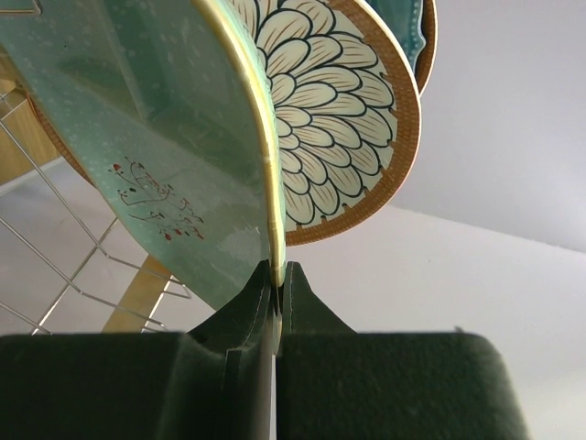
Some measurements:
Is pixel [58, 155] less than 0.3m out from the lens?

No.

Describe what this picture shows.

A dark two-fingered gripper is at the edge of a pale green plate with a yellowish rim, with more patterned dishes behind it and a wire rack on the left.

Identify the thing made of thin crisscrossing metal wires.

It is a wire rack.

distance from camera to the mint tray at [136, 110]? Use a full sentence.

The camera's distance to the mint tray at [136, 110] comes out to 0.14m.

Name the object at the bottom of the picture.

It is a dark robot-style gripper with two fingers.

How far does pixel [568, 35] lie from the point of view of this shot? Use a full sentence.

The distance between the lens and pixel [568, 35] is 0.44m.

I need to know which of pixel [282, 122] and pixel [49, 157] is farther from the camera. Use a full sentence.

Comparing how far pixel [282, 122] and pixel [49, 157] are from the camera, the farther is pixel [49, 157].

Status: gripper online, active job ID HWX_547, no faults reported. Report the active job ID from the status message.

The active job ID is HWX_547.

